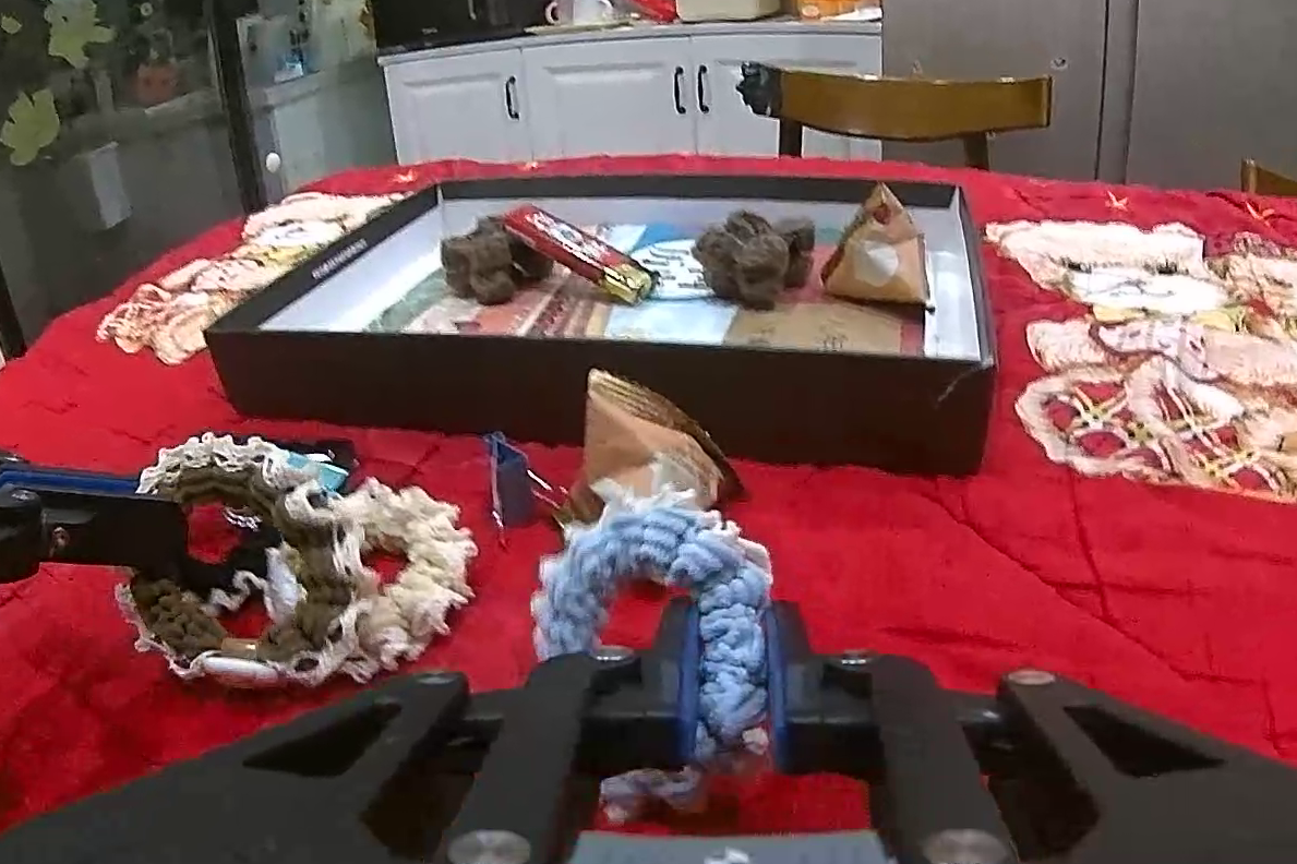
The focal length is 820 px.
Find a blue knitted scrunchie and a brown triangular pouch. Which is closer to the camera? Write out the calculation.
Blue knitted scrunchie: pixel (644, 538), depth ≈ 15.2 cm
Brown triangular pouch: pixel (875, 262), depth ≈ 34.3 cm
Comparison: 15.2 < 34.3
Closer to the camera: blue knitted scrunchie
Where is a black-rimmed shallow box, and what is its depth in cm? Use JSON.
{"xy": [359, 336], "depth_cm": 28.2}
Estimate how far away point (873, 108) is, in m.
1.111
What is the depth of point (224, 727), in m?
0.173
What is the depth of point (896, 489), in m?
0.256
